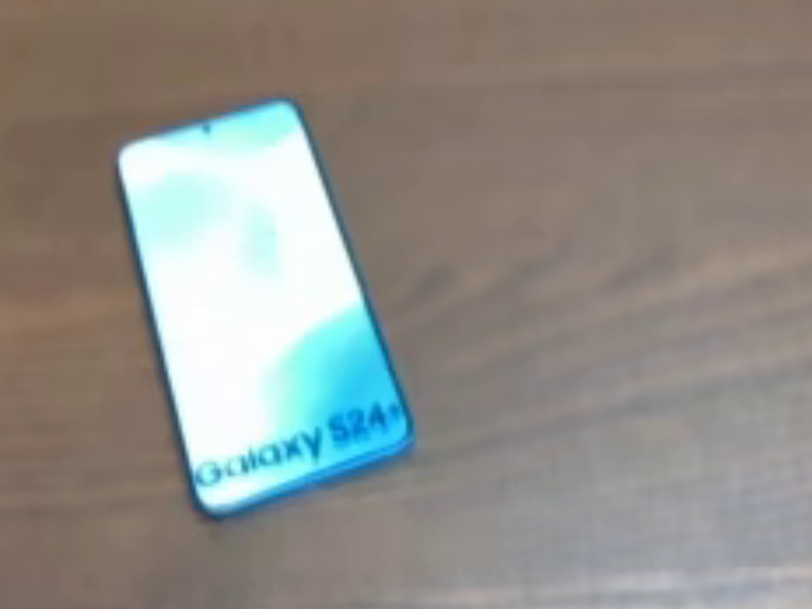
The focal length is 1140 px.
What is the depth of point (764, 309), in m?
0.42
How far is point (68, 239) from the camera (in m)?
0.43
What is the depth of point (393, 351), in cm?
40.7
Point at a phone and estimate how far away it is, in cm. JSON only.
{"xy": [278, 369], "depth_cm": 39.3}
